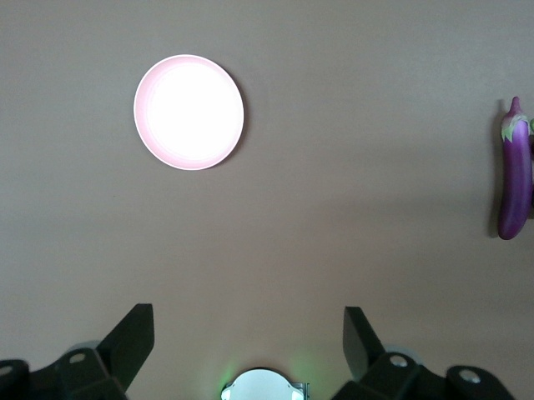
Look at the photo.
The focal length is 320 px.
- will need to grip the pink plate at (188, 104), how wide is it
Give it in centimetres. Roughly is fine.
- About 19 centimetres.
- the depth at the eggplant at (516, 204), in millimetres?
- About 564 millimetres.
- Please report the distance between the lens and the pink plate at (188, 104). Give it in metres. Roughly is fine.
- About 0.58 metres.
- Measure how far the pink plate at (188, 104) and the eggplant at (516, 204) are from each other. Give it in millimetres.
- About 608 millimetres.
